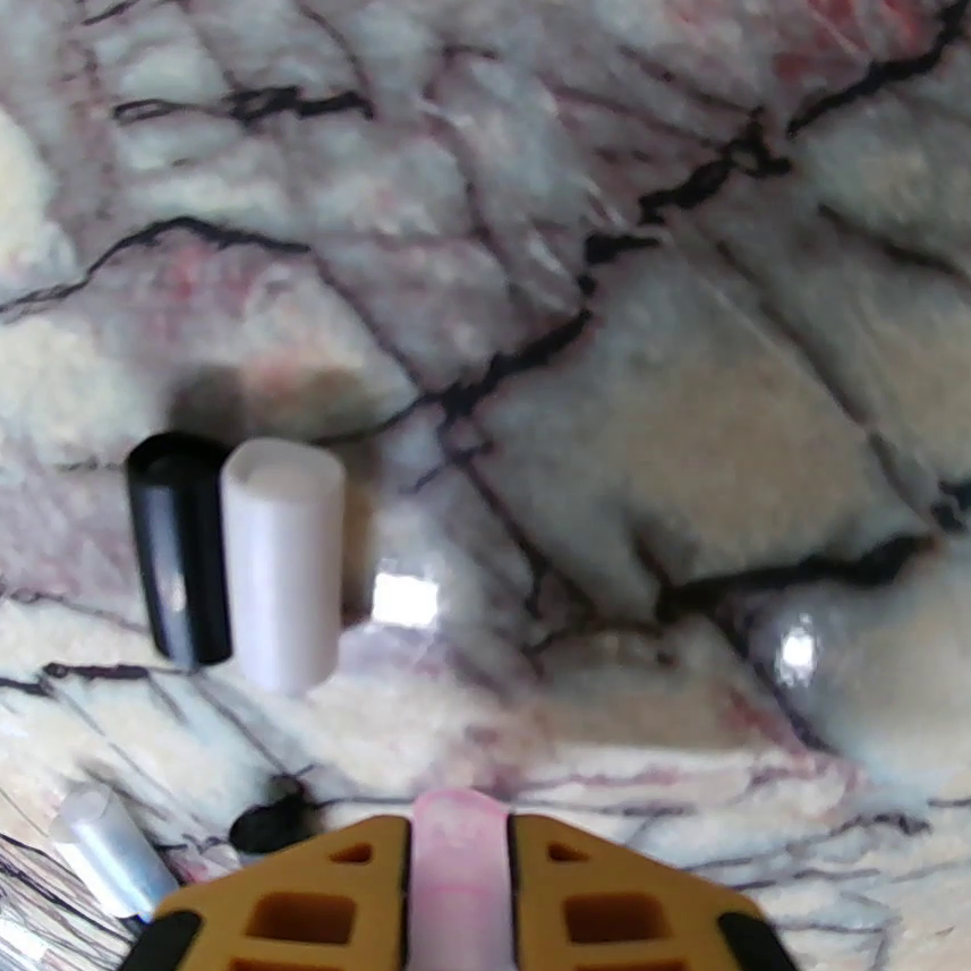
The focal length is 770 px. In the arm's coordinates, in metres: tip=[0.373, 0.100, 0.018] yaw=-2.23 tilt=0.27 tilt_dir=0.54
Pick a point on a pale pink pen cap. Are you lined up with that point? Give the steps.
Pale pink pen cap: at (456, 849)
Going straight down, the gripper lands at: (482, 790)
Gap right in the image ≈ 0.000 m
Gap up in the image ≈ 0.003 m
Image right, in the arm's axes = (cos(yaw), sin(yaw)) = (cos(-2.23), sin(-2.23)) = (-0.612, -0.790)
Image up, in the arm's axes = (-sin(yaw), cos(yaw)) = (0.790, -0.612)
Move = gap right * image right + gap up * image up = 0.000 * (-0.612, -0.790) + 0.003 * (0.790, -0.612) = (0.002, -0.002) m
New position = tip + move = (0.373, 0.100) + (0.002, -0.002) = (0.375, 0.098) m
Length of the move = sqrt(0.002^2 + (-0.002)^2) = 0.003 m
Lined up (within 0.02 m)? 0.003 < 0.02, so yes
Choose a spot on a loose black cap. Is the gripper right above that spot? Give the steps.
Loose black cap: at (177, 548)
Going straight down, the gripper lands at: (482, 790)
Gap right in the image ≈ -0.041 m
Gap up in the image ≈ 0.027 m
Image right, in the arm's axes = (cos(yaw), sin(yaw)) = (cos(-2.23), sin(-2.23)) = (-0.612, -0.790)
Image up, in the arm's axes = (-sin(yaw), cos(yaw)) = (0.790, -0.612)
Move = gap right * image right + gap up * image up = -0.041 * (-0.612, -0.790) + 0.027 * (0.790, -0.612) = (0.046, 0.016) m
New position = tip + move = (0.373, 0.100) + (0.046, 0.016) = (0.419, 0.116) m
Length of the move = sqrt(0.046^2 + 0.016^2) = 0.049 m
Lined up (within 0.02 m)? 0.049 >= 0.02, so no
